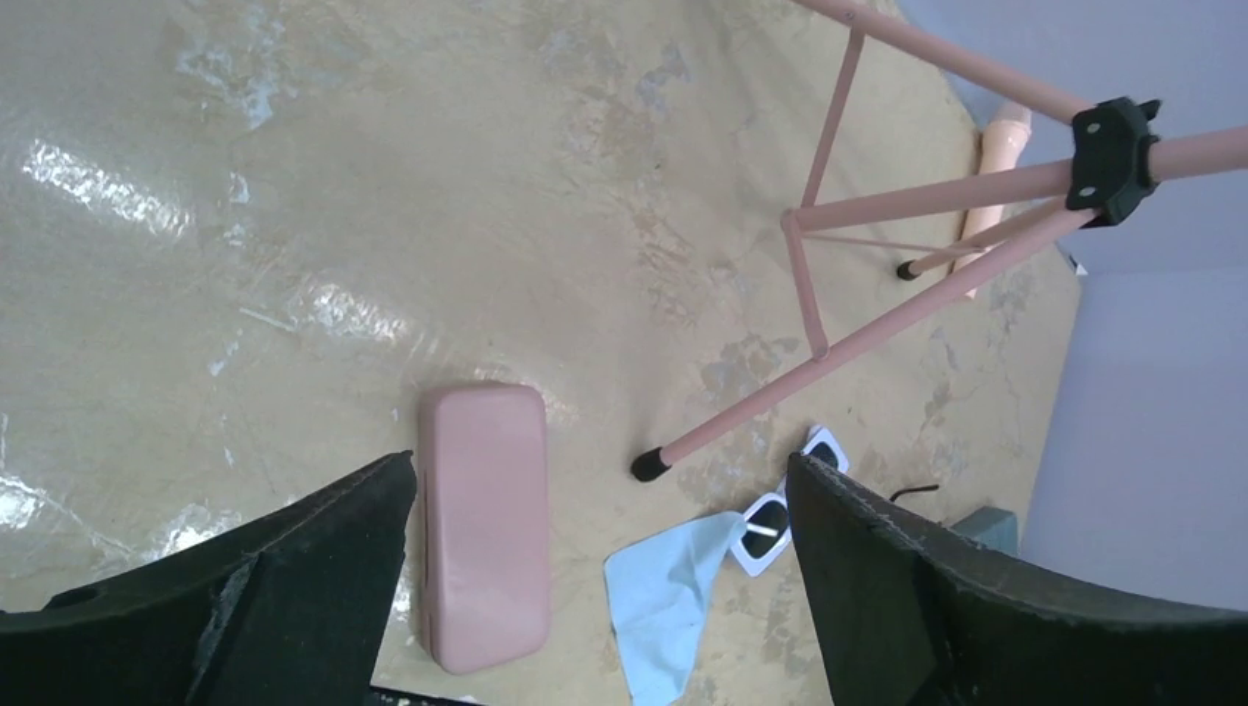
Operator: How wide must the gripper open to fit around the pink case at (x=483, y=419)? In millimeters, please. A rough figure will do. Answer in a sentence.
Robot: In reality, the pink case at (x=483, y=419) is 71 mm wide.
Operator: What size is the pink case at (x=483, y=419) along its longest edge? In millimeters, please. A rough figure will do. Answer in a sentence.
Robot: The longest side of the pink case at (x=483, y=419) is approximately 163 mm.
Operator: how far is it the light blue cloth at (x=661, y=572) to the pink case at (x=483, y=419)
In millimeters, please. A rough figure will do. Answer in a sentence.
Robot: The 3D distance between the light blue cloth at (x=661, y=572) and the pink case at (x=483, y=419) comes to 201 mm.
